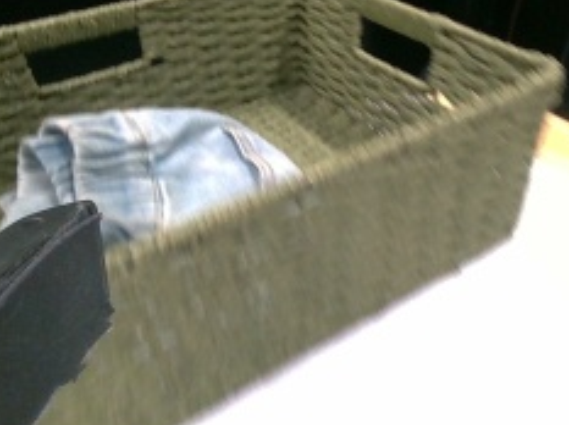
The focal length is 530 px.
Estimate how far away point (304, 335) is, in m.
0.27
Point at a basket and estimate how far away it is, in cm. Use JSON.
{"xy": [247, 282], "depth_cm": 22.8}
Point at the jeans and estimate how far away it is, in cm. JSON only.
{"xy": [159, 162], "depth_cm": 33.0}
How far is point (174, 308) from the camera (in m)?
0.21
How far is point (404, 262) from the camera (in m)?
0.29
